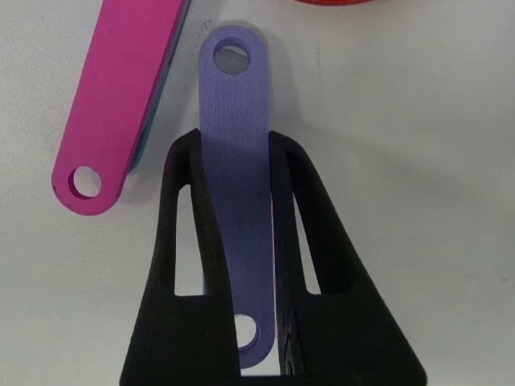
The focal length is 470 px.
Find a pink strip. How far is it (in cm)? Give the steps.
Position in the image: (133, 55)
Edges: (89, 44), (170, 68)
Span in the image = sqrt((170 - 89)**2 + (68 - 44)**2) = 84 px
True span ~ 2.2 cm
Depth = focal length * true span / span in the image = 470 * 2.2 / 84 = 12.3 cm
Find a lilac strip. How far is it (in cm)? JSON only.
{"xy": [231, 98], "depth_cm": 11.6}
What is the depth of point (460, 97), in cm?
12.7
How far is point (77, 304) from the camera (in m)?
0.15
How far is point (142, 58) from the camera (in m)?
0.12
